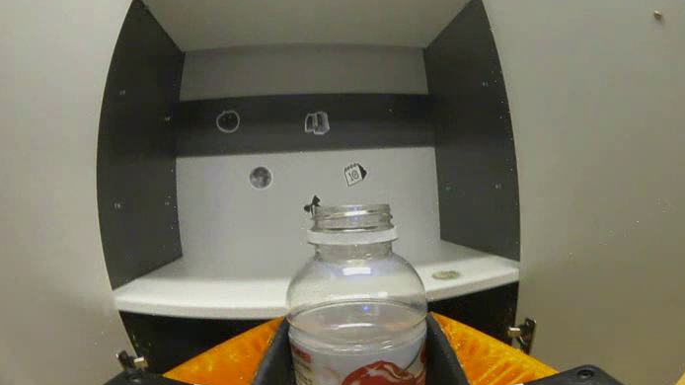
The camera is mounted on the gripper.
Looking at this photo, is pixel [498, 305] farther from the camera than pixel [215, 61]? Return a boolean. Answer: false
Compared with the open cabinet at pixel [258, 282], is pixel [396, 331] farther from the camera? Return a boolean. Answer: false
Is the camera more than 120 centimeters away from pixel [277, 229]? Return a boolean. Answer: false
Checking: how far is pixel [92, 191] from my camera right now? Use cm. Answer: I'd say 23.7 centimeters.
For my depth test, please say which of pixel [417, 51] and pixel [356, 377] is the farther object. Answer: Pixel [417, 51] is farther.
Can you measure the open cabinet at pixel [258, 282] to pixel [417, 51]? Use cm. Answer: About 55.3 centimeters.
